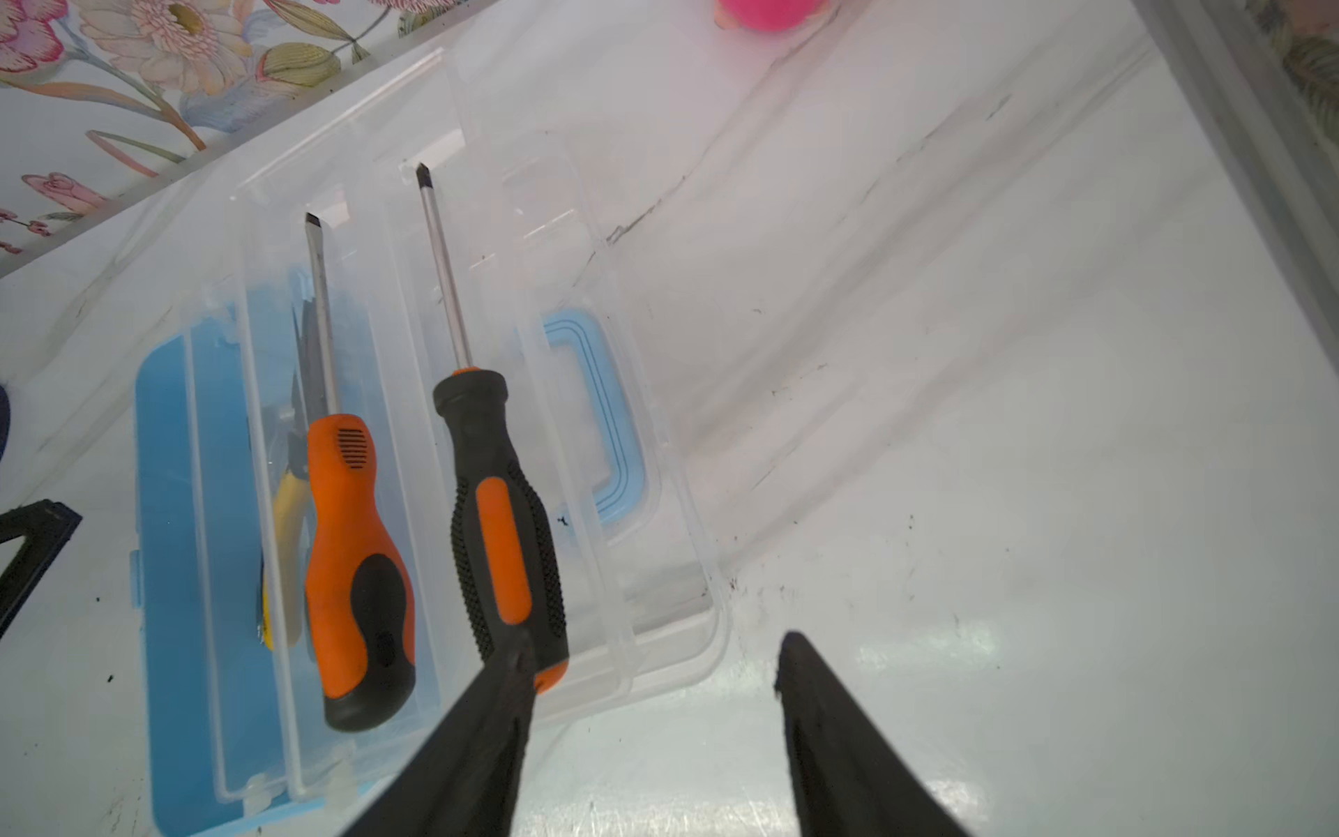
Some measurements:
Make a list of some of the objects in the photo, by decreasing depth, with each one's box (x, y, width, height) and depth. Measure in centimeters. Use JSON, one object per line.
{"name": "black plastic part", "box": [324, 554, 92, 178], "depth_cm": 15.9}
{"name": "black plastic part", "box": [433, 370, 135, 300], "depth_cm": 15.7}
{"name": "orange and black screwdriver", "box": [305, 213, 111, 519], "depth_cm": 15.5}
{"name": "orange and black screwdriver", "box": [416, 164, 153, 528], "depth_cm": 13.7}

